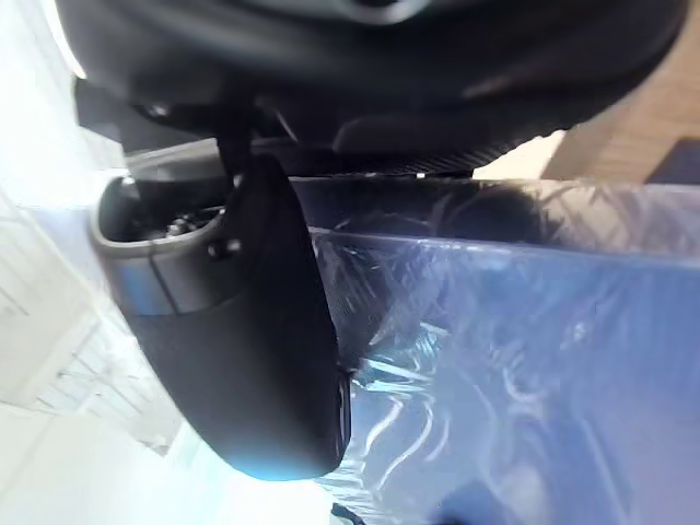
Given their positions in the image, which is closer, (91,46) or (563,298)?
(91,46)

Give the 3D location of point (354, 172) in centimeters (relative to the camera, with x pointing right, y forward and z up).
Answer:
(0.0, 7.7, 2.2)

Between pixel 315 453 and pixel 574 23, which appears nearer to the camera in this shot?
pixel 574 23

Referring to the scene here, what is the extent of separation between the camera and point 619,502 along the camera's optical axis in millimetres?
108

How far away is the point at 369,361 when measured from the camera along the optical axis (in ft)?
0.333

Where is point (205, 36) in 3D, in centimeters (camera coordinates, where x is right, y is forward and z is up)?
(-1.8, 4.0, 2.8)

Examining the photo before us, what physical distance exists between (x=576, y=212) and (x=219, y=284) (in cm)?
7.2

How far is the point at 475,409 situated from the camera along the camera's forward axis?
9.9cm

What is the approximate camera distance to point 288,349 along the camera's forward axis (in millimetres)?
65

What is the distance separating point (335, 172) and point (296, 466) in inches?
2.89

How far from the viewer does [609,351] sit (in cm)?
7.4

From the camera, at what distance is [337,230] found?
0.079 meters

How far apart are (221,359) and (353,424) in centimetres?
8.5

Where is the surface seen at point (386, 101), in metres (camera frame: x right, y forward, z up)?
(0.004, 0.049, 0.025)

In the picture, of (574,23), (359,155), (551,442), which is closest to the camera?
(574,23)

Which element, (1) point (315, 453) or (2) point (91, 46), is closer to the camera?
(2) point (91, 46)

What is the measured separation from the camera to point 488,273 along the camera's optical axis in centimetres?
7.2

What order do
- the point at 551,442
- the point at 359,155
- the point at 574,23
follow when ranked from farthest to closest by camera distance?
the point at 551,442, the point at 359,155, the point at 574,23

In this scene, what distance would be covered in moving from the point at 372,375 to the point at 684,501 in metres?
0.106

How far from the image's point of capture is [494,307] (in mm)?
76

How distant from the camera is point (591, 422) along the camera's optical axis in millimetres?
88

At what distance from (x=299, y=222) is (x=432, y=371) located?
59 millimetres
